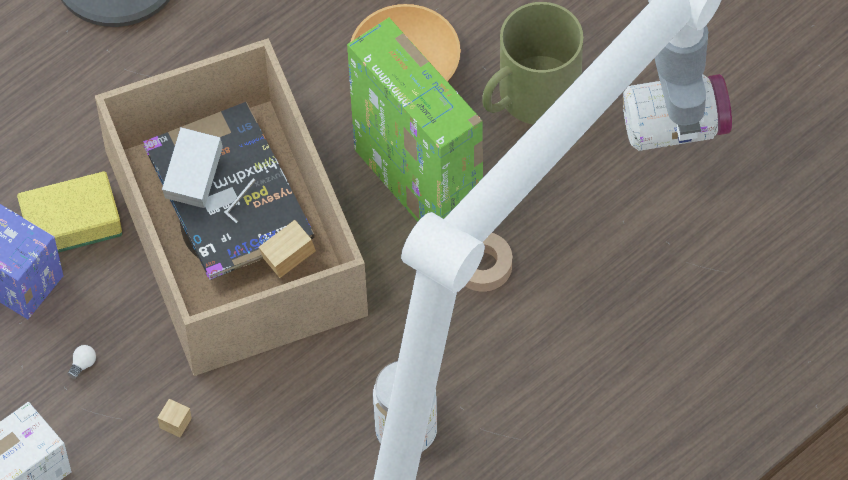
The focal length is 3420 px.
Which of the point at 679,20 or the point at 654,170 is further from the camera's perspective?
the point at 654,170

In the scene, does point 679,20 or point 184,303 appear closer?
point 679,20

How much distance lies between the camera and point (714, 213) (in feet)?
12.34

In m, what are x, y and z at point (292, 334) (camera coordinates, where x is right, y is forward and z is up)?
(-0.141, 3.680, -0.102)

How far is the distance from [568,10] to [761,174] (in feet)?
0.92

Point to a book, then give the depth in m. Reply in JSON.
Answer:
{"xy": [230, 178], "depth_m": 3.719}

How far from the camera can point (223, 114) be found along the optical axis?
375.6cm

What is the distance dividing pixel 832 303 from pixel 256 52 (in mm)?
683

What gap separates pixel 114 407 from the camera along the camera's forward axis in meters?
3.66

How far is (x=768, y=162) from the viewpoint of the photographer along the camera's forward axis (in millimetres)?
3792

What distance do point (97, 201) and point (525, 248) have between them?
1.544 ft

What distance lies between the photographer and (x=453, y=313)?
3708mm

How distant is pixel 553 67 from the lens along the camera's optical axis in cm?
385.1

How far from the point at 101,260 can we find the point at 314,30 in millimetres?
373

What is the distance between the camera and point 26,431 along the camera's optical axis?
3568 mm

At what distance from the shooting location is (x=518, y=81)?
375.4 centimetres

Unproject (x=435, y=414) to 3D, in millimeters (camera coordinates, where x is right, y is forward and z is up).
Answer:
(12, 3590, -183)
